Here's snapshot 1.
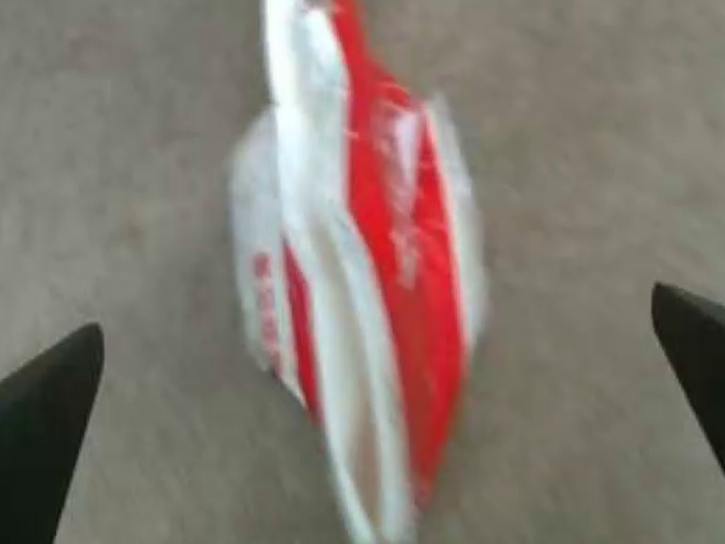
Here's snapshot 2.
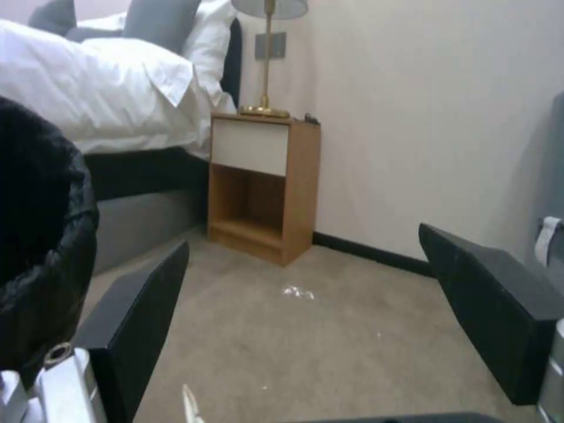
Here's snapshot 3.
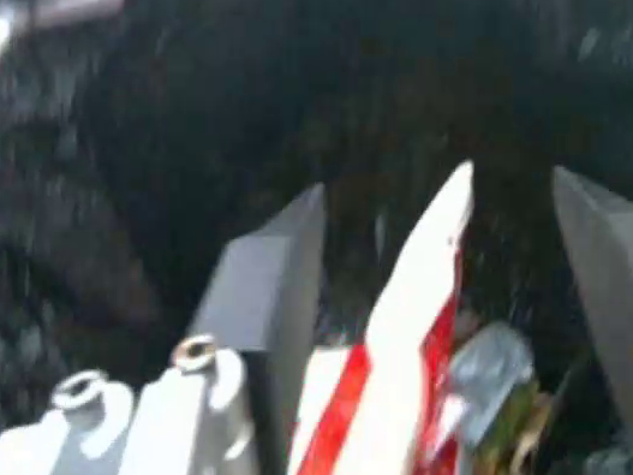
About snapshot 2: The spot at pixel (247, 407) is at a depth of 22.2 in.
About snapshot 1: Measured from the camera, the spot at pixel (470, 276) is 9.2 in away.
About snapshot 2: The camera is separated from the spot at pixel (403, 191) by 48.1 in.
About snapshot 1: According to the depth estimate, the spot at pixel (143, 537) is 8.2 in from the camera.
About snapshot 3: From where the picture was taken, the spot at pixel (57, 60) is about 10.1 in away.
